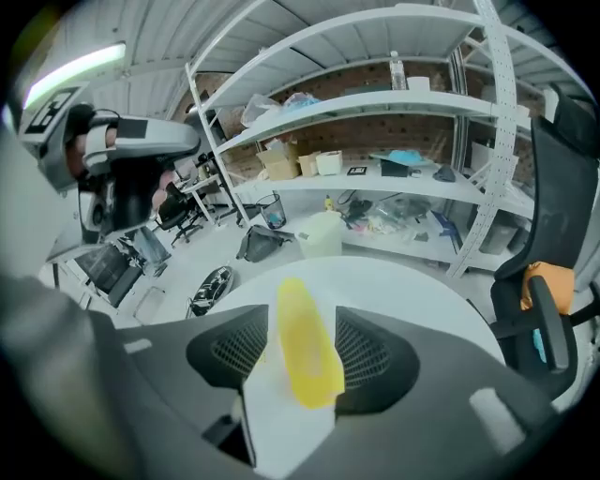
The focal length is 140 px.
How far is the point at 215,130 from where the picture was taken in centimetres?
103.1

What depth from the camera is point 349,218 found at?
3.543ft

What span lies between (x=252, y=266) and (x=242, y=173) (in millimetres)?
1513

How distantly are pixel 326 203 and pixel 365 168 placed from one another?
39.0 centimetres

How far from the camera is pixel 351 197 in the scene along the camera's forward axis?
4.053 ft

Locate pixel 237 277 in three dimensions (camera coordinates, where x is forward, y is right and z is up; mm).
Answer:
(1164, -569, -349)

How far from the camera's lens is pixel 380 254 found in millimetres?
953

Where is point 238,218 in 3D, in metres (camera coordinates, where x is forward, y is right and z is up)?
(1.874, -0.888, 0.265)

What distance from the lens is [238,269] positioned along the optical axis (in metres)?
1.235

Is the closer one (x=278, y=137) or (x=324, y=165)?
(x=324, y=165)

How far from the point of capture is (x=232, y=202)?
2459 mm

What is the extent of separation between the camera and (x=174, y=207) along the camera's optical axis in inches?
75.67

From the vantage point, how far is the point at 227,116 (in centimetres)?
138.2

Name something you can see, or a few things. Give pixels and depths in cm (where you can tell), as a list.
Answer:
- pale bin (322, 234): 72.7 cm
- corn cob (305, 352)
- dark office chair (568, 192)
- white metal shelving rack (375, 102)

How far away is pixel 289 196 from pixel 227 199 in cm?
146.1

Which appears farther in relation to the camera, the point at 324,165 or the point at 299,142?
the point at 299,142

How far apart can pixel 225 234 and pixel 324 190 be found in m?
1.435

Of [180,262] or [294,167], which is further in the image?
[180,262]
